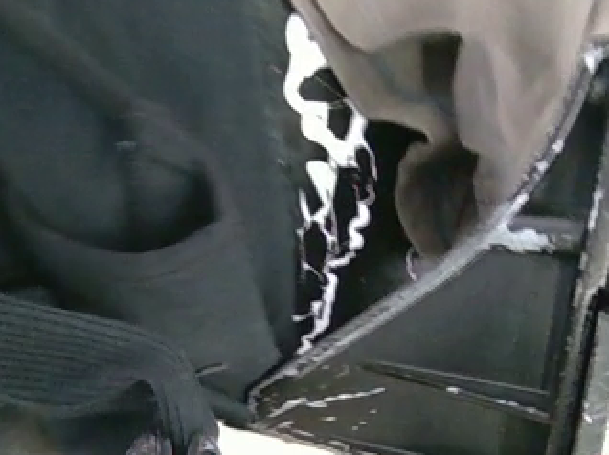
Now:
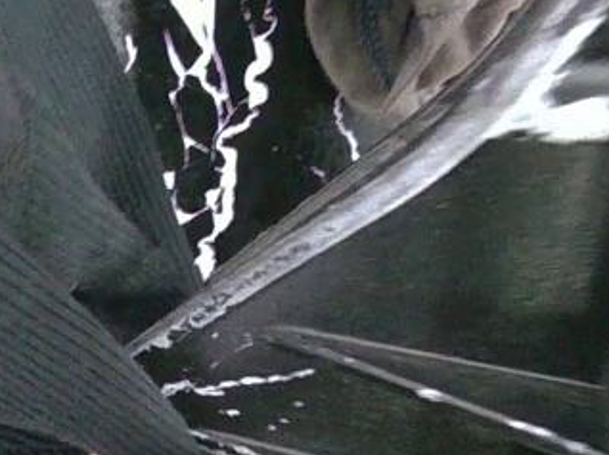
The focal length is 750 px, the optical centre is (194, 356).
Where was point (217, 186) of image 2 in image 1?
[320, 299]
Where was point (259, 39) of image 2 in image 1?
[362, 204]
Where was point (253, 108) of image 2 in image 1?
[352, 249]
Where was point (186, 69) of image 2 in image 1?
[311, 216]
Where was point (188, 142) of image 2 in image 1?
[305, 266]
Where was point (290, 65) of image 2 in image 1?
[380, 226]
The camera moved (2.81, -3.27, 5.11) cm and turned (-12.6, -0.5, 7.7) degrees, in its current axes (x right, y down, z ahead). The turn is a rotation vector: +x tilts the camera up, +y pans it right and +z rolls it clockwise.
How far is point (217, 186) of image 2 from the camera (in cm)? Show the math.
Match in image 1: (320, 299)
Lens distortion: small
Without the rotation = (320, 299) rotated by (12.6, 0.5, -7.7) degrees = (312, 110)
Shift in x = 312 - 217 = 95 px
Pixels from centre = 312 - 194 = 118 px
Depth = (focal length · move right - pixels from centre · move ahead) / shift = (750 · 2.81 - 118 · 5.11) / 95 = (2107.5 - 602.98) / 95 = 1504.52 / 95 = 15.8 cm
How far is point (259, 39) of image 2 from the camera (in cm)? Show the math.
Match in image 1: (362, 204)
Lens distortion: small
Without the rotation = (362, 204) rotated by (12.6, 0.5, -7.7) degrees = (347, -3)
Shift in x = 347 - 259 = 88 px
Pixels from centre = 347 - 194 = 153 px
Depth = (focal length · move right - pixels from centre · move ahead) / shift = (750 · 2.81 - 153 · 5.11) / 88 = (2107.5 - 781.83) / 88 = 1325.67 / 88 = 15.1 cm
